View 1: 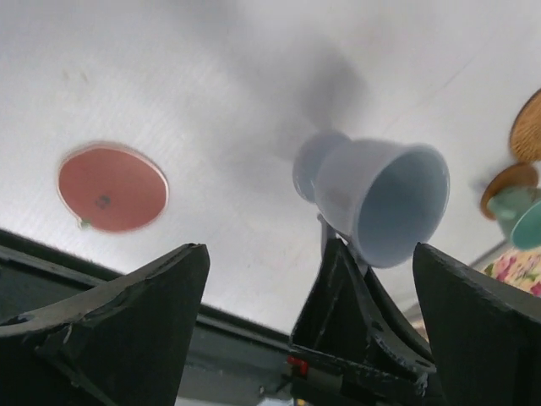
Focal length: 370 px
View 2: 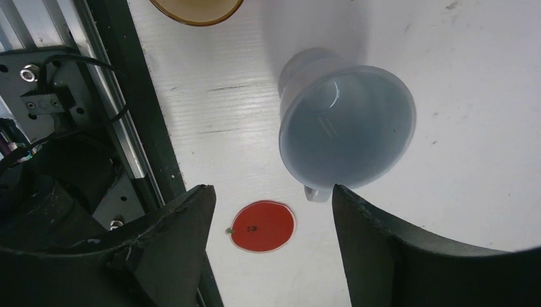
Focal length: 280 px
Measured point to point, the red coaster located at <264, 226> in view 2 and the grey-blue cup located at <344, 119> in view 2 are 18cm apart.
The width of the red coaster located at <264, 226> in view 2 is 9cm.
